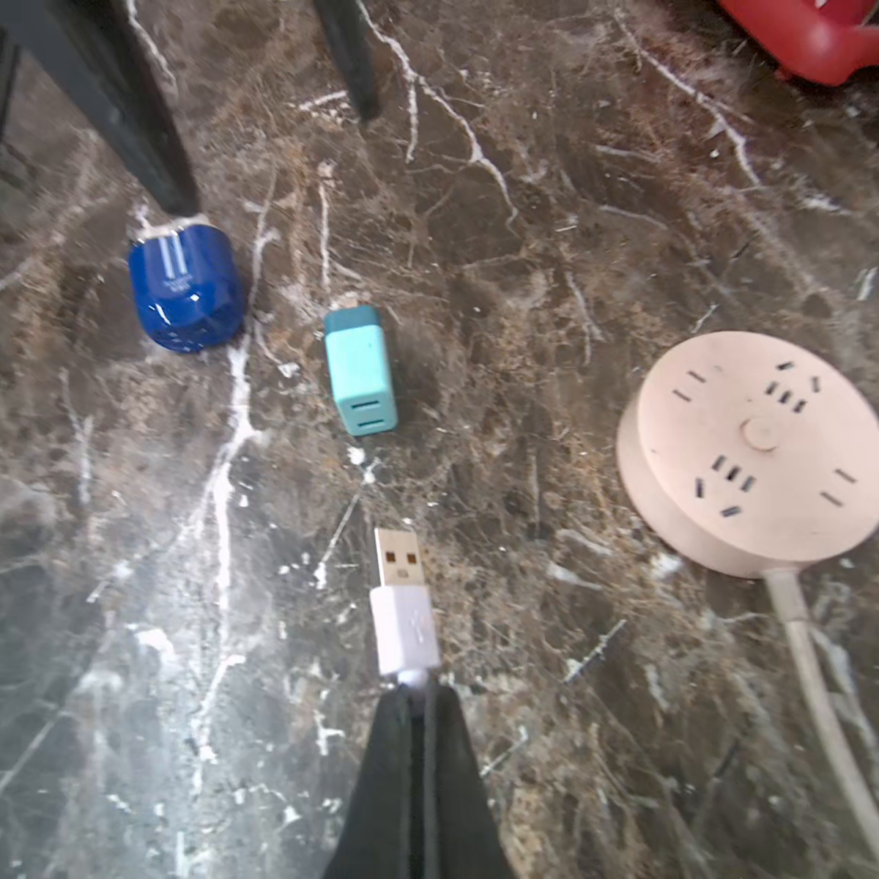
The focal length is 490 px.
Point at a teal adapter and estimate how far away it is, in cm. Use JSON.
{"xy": [362, 392], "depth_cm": 21.5}
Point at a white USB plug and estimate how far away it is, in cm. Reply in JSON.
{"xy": [406, 636], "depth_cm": 10.0}
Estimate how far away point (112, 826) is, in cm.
18.6
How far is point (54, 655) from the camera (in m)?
0.213
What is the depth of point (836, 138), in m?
0.322
